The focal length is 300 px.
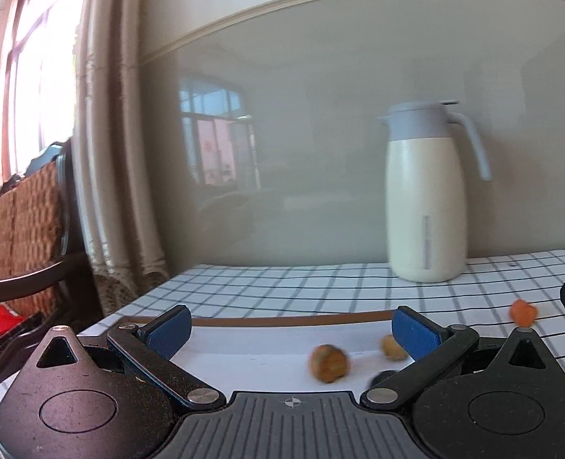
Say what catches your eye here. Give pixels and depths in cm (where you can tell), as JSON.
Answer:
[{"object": "grey lid", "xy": [418, 123], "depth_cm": 40.0}, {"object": "brownish-orange fruit", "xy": [328, 363], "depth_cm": 25.4}, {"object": "small yellow fruit", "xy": [391, 348]}, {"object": "dark fruit", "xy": [379, 377]}, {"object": "wooden chair", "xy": [20, 231]}]

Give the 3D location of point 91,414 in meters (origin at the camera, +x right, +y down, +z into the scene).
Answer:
(-0.042, 0.039, 0.047)

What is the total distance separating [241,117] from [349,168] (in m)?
0.253

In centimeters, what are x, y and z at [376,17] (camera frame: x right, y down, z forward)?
(18.1, -42.0, 47.4)

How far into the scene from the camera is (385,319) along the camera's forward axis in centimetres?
28.5

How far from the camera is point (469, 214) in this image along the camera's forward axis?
494 mm

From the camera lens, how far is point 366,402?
58 mm

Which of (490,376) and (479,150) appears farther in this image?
(479,150)

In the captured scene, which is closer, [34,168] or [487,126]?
[487,126]

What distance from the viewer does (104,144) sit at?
0.606 metres

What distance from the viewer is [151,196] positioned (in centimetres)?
74.3

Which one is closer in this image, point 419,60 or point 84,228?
point 419,60

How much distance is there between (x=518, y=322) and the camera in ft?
0.843

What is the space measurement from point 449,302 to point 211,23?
75.1 centimetres

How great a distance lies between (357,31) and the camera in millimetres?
495

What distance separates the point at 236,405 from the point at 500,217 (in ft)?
1.953

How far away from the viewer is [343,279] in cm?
50.5

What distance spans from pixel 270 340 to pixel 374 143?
1.326 ft
